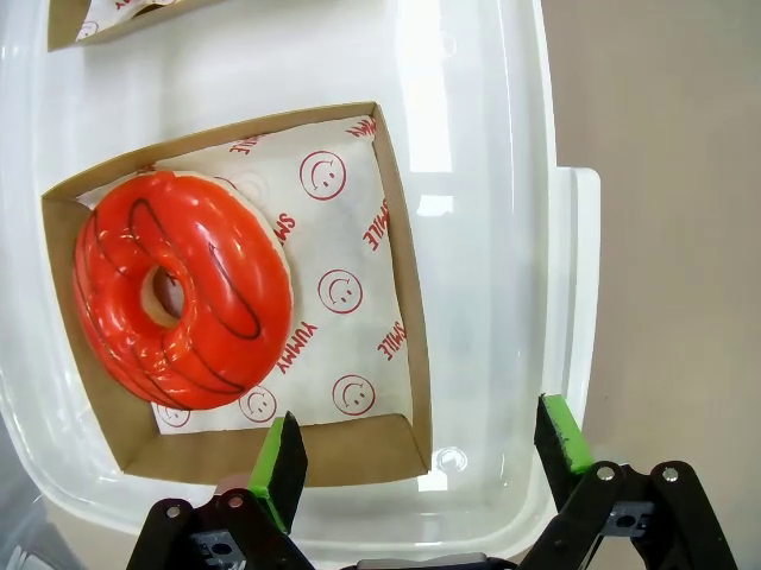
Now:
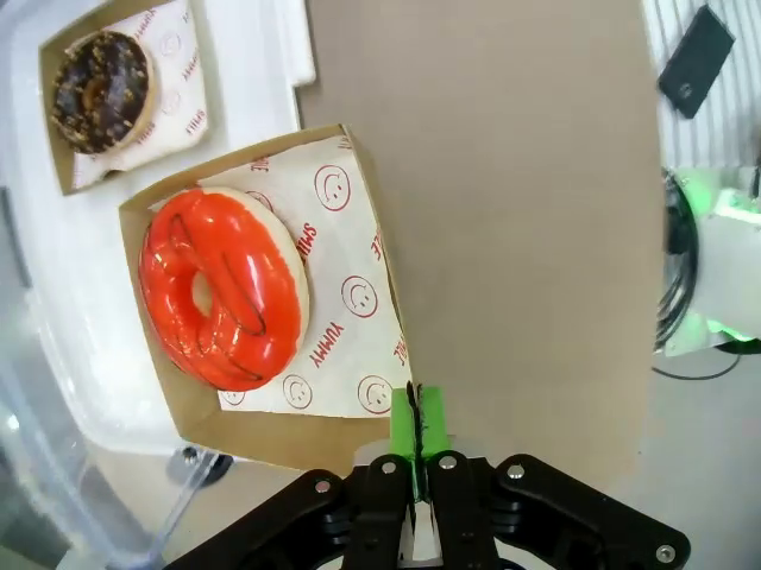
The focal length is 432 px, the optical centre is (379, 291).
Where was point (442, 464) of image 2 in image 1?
on the gripper
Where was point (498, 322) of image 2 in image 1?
[730, 353]
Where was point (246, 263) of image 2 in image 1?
moved
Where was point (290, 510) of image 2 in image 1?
on the gripper
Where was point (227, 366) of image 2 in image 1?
moved
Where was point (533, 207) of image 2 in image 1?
out of view
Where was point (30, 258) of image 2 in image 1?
out of view
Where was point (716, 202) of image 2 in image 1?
out of view
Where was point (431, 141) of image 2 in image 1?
[694, 73]
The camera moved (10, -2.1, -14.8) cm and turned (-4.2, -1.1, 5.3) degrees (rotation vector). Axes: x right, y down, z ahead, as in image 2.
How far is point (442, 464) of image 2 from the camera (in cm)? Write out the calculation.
In image 1: it moves with the camera, so can't triangulate
Depth: about 10.4 cm
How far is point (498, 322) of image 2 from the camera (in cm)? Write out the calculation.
In image 1: (730, 353)
Lens distortion: too large to triangulate
Depth: about 31.8 cm
